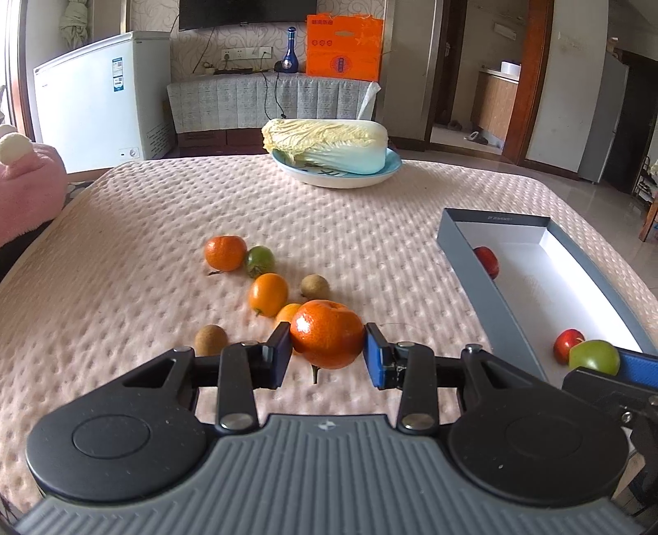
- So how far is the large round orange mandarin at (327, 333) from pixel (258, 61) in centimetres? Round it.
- Roughly 212 centimeters.
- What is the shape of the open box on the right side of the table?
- Rectangular and shallow.
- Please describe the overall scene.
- A black gripper holds an orange fruit above a table with a pale, quilted covering, where other small fruits lie scattered. A cabbage rests on a plate towards the back, and a shallow grey box with a white interior stands on the right with more produce in it. Behind the table are a white chest freezer, a cloth-covered stand and an open doorway.
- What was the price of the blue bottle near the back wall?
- The photo cannot show its price.
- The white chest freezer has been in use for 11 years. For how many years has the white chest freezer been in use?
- The white chest freezer has been in use for 11 years.
